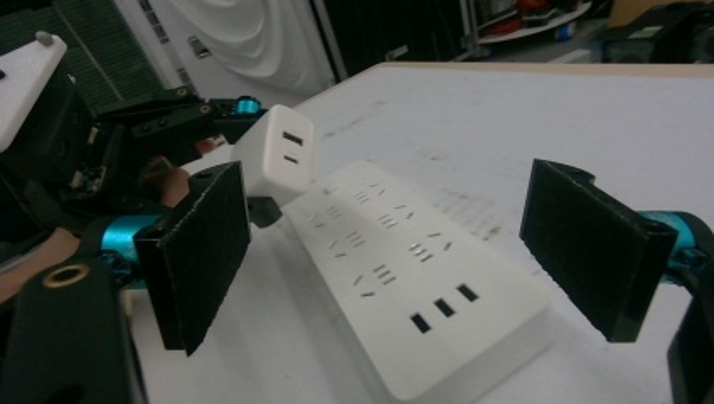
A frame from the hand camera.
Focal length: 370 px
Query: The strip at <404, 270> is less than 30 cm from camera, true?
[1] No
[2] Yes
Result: 2
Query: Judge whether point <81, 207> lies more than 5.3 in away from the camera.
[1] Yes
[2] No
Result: 1
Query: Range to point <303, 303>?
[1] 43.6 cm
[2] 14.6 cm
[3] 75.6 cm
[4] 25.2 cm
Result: 4
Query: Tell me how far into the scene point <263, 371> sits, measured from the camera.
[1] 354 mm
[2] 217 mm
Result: 2
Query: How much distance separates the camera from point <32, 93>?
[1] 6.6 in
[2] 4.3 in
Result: 1
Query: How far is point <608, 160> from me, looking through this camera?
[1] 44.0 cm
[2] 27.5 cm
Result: 2
